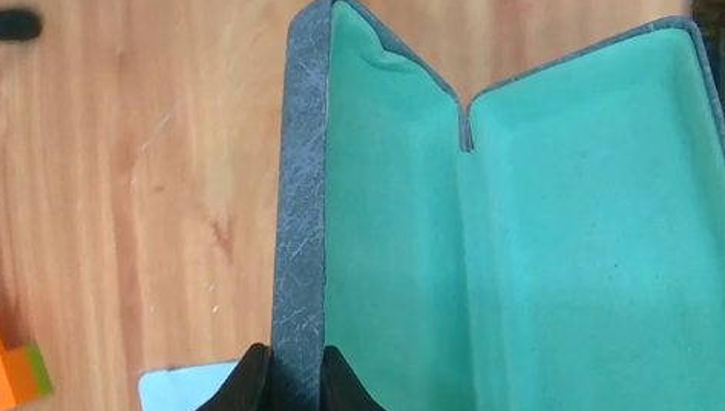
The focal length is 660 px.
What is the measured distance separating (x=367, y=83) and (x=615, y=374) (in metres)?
0.101

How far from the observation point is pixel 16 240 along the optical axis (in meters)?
0.379

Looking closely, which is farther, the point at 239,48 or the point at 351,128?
the point at 239,48

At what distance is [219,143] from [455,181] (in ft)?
0.509

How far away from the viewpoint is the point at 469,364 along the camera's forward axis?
191mm

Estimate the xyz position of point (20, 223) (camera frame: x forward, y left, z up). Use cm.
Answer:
(37.7, 20.4, -1.0)

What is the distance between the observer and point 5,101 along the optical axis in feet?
1.243

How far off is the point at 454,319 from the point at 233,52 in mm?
193

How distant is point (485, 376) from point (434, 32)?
159 millimetres

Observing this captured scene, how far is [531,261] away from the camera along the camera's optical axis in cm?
19.8

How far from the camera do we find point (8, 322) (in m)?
0.382

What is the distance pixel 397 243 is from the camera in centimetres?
18.0

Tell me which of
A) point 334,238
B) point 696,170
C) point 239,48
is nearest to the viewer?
point 334,238

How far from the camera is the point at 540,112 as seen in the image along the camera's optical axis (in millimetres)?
211

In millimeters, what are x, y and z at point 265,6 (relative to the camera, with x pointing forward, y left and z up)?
(320, 46, 93)

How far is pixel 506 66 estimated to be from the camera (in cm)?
28.3

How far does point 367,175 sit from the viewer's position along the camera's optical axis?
0.176 meters

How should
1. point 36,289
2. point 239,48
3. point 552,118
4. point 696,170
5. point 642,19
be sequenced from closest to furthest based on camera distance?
point 696,170, point 552,118, point 642,19, point 239,48, point 36,289

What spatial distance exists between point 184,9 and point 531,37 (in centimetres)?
16.9

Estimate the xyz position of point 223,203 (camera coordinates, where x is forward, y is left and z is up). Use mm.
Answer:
(330, 70, 1)

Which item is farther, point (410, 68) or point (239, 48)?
point (239, 48)

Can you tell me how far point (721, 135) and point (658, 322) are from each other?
50mm

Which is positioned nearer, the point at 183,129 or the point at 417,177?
the point at 417,177
